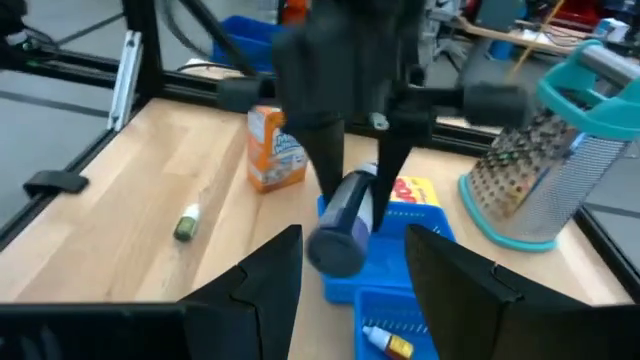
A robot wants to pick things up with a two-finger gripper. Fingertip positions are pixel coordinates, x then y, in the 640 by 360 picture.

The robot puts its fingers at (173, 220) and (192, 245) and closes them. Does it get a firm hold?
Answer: Yes

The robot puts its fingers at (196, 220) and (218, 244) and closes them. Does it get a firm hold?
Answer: No

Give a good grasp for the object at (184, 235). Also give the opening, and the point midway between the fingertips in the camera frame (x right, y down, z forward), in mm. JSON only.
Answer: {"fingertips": [[172, 222], [207, 227]], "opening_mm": 39, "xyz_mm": [-151, 49, 367]}

